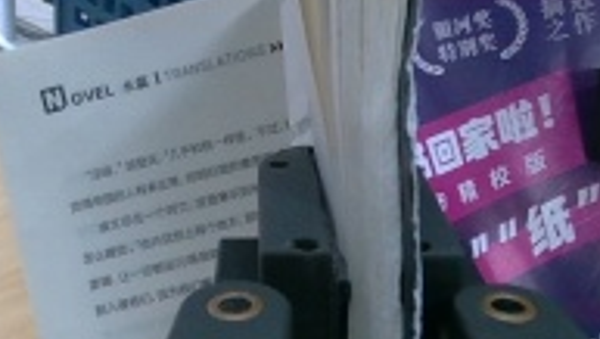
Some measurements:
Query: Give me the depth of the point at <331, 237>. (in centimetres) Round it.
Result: The point at <331, 237> sits about 9 cm away.
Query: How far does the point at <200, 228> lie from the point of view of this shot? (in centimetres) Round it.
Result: It's roughly 17 cm from the lens.
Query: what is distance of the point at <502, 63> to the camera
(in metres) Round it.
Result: About 0.16 m.
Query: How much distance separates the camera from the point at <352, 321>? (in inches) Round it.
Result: Close to 3 in.
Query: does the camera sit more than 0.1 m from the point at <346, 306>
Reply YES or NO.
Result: NO
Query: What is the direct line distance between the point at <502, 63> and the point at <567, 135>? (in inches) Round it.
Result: Roughly 1 in.
